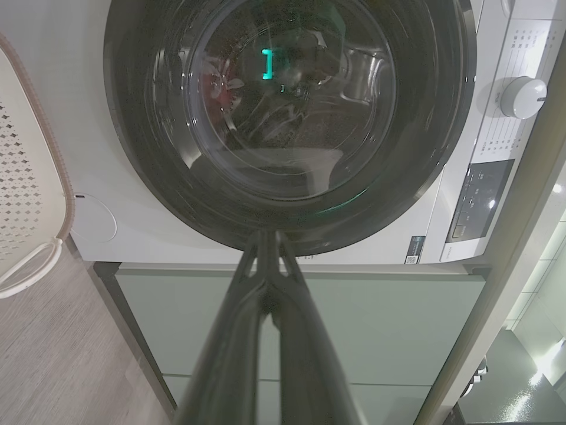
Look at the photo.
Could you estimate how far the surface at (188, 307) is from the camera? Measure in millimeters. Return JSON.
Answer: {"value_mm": 665}
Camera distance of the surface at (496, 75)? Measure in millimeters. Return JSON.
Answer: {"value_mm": 381}
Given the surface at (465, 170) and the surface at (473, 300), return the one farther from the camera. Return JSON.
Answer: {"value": "surface at (473, 300)"}
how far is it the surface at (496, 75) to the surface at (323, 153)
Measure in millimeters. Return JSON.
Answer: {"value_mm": 253}
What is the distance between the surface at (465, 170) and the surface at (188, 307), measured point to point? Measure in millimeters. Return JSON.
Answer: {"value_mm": 612}
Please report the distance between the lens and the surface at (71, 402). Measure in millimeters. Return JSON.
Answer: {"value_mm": 607}
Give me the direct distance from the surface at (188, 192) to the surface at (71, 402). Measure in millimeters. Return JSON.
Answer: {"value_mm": 562}
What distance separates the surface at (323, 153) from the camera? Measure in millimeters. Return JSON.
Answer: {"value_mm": 459}
